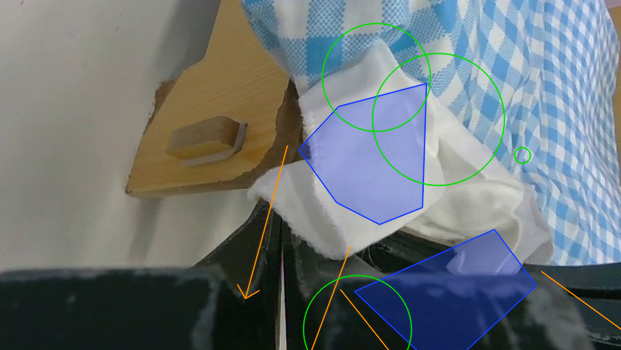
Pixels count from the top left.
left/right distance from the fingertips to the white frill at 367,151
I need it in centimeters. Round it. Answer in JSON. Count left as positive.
{"left_cm": -2}

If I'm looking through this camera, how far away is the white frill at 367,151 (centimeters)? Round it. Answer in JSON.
{"result_cm": 10}

